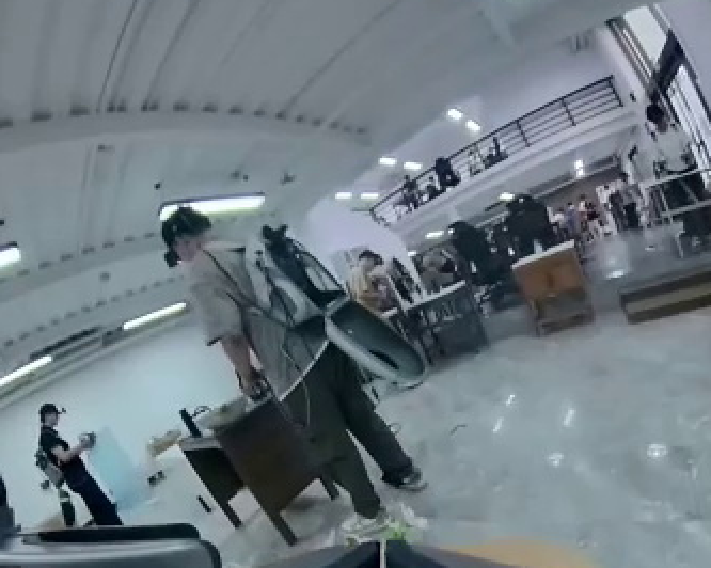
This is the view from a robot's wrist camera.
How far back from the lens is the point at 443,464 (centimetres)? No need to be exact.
149 cm
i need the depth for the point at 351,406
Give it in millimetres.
1404 mm
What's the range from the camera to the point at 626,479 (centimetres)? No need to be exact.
77 cm
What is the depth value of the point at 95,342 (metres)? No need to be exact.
4.33 m
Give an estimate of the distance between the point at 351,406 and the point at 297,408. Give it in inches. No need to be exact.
11 in
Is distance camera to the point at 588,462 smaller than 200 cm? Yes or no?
yes
